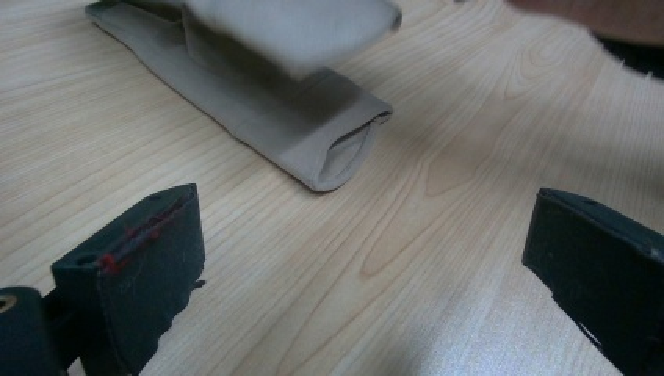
Operator: Guess how far the spot at (589,260) is from the lens.
Robot: 7.2 cm
Operator: Depth estimate for the beige glove at (313,141), please.
Robot: 18.4 cm
Operator: What is the direct line distance between the beige glove at (313,141) and the spot at (589,260)?
Robot: 13.6 cm
Operator: How much is the distance from the spot at (584,246) to the spot at (254,27)?
Robot: 14.5 cm
Operator: Could you tell me how far apart the spot at (386,296) and the spot at (580,174) really are?
Robot: 15.0 cm
